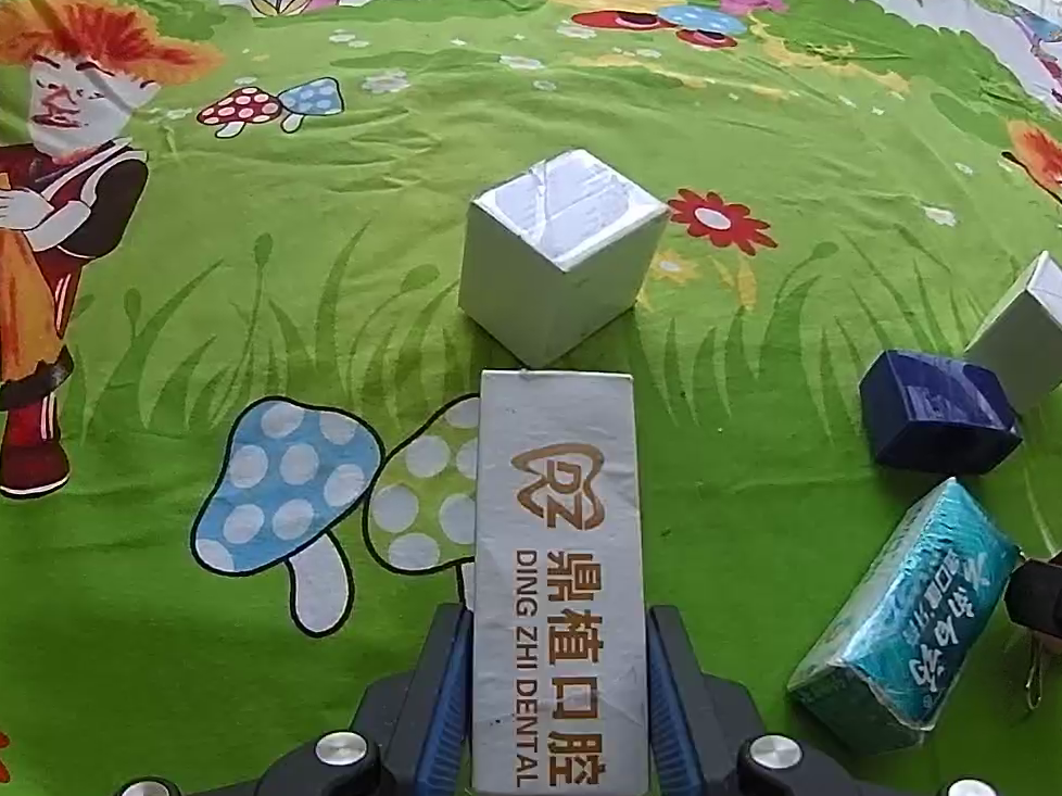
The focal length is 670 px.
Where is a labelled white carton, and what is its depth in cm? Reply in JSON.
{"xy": [561, 665], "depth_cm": 10.9}
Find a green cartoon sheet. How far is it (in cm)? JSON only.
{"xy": [133, 214], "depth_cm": 20.2}
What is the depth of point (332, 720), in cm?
13.3
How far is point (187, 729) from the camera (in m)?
0.127
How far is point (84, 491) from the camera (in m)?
0.149
